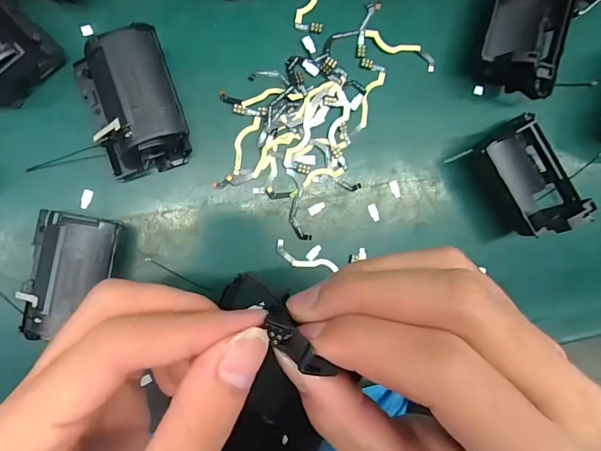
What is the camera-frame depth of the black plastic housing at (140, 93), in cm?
23.3
